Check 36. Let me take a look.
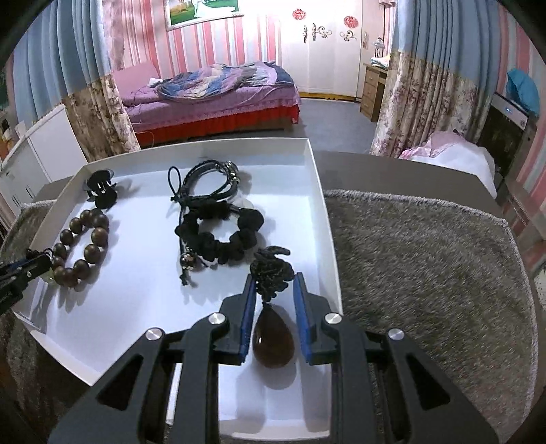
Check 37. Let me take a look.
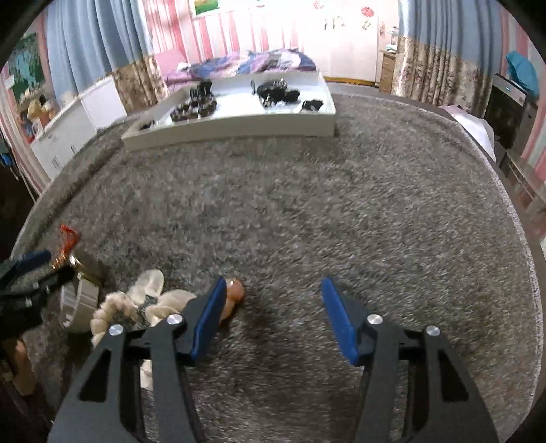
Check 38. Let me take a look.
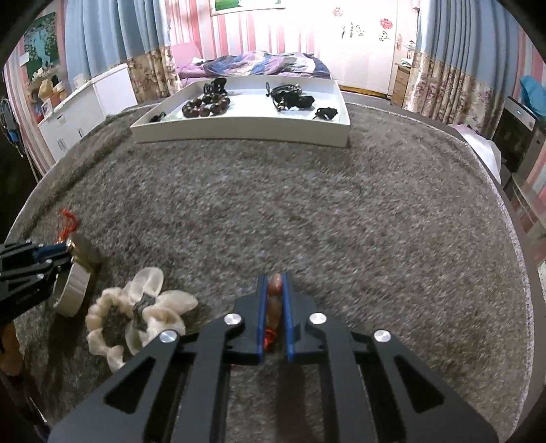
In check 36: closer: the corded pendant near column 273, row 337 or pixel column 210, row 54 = the corded pendant near column 273, row 337
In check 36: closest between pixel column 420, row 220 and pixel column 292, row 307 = pixel column 292, row 307
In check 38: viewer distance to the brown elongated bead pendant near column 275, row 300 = 4 in
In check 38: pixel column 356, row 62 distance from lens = 96 in
